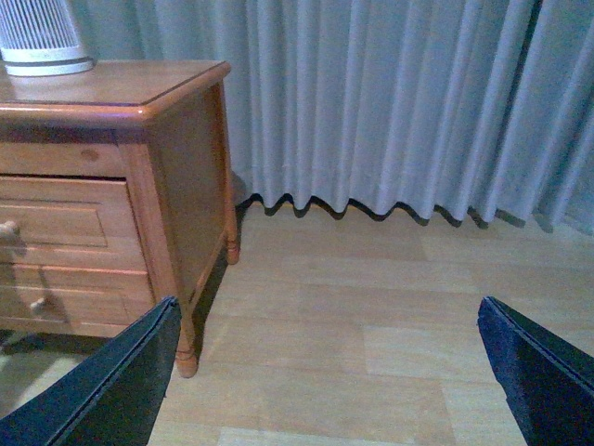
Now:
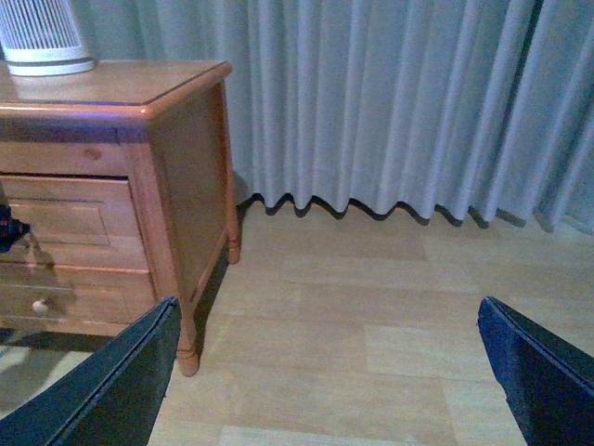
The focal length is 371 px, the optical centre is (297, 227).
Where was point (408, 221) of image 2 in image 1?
[408, 222]
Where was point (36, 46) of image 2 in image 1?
[34, 47]
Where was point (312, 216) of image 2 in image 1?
[311, 216]
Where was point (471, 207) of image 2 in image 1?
[470, 208]
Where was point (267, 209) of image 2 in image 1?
[266, 209]
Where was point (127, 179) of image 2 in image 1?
[125, 180]
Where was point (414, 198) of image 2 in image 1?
[413, 198]
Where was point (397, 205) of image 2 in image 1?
[397, 206]
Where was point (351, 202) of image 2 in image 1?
[350, 202]
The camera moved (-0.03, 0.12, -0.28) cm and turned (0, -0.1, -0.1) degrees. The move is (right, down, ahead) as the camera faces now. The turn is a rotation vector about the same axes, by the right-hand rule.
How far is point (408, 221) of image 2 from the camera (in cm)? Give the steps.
In image 1: (408, 222)
Lens distortion: small
With the camera's turn undone = (408, 222) rotated by (0, 0.1, 0.1) degrees = (409, 222)
Shift in x = 409 - 408 = 1 px, too small to triangulate
Depth by eye ~ 119.4 cm
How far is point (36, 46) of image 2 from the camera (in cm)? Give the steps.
In image 1: (34, 47)
Lens distortion: small
With the camera's turn undone = (34, 47) rotated by (0, 0.1, 0.1) degrees = (35, 47)
Shift in x = 35 - 36 = -1 px, too small to triangulate
Depth by eye ~ 62.8 cm
